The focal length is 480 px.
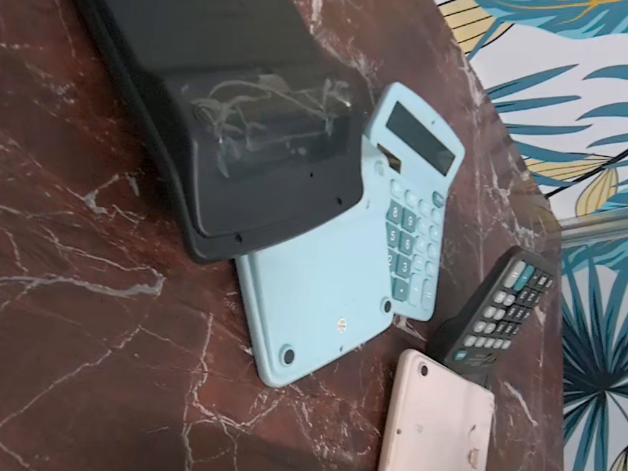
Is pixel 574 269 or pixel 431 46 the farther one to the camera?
pixel 574 269

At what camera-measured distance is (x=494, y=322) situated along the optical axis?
0.421 m

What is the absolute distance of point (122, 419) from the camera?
200mm

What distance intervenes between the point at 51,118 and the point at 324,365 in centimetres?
18.6

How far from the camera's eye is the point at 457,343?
1.300ft

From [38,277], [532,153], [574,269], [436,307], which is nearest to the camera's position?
[38,277]

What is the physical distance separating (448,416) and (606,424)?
0.524 metres

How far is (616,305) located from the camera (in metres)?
0.804

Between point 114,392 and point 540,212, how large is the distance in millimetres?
715

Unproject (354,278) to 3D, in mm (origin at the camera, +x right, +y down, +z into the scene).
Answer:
(26, 27, 302)

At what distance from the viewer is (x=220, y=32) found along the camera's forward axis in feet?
0.781

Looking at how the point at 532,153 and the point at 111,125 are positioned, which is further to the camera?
the point at 532,153

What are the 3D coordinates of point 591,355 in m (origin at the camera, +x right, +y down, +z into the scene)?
(0.463, 0.192, 0.791)

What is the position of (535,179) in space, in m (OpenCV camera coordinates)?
(0.368, -0.081, 0.819)

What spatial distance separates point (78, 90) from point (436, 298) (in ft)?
1.108

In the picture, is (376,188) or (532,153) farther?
(532,153)

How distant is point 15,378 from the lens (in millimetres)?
172

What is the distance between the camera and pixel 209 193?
204 mm

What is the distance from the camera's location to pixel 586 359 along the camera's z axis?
793mm

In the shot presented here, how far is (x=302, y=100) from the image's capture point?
0.779 feet

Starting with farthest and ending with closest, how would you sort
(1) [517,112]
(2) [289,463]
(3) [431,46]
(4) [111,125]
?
(1) [517,112]
(3) [431,46]
(2) [289,463]
(4) [111,125]

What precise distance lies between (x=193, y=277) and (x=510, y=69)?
55.5 cm

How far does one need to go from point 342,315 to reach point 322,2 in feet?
0.719
